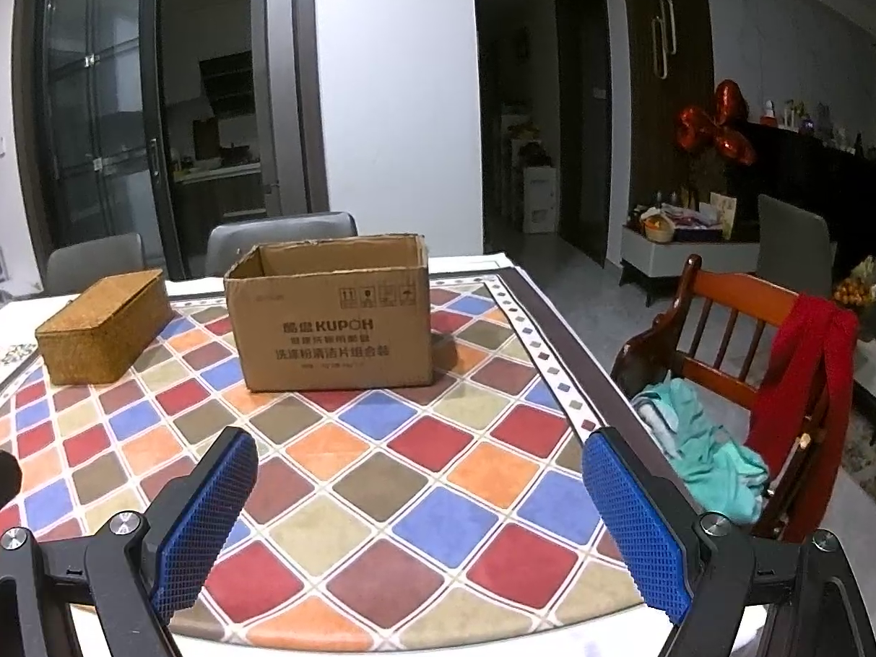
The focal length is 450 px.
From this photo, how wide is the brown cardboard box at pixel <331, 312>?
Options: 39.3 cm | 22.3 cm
22.3 cm
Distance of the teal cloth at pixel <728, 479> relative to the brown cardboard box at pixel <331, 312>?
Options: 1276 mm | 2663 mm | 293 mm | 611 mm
611 mm
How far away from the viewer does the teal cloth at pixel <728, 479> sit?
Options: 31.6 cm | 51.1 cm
51.1 cm
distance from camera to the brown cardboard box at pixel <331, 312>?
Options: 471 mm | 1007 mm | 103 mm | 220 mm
471 mm
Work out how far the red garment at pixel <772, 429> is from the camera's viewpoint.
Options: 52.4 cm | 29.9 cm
52.4 cm
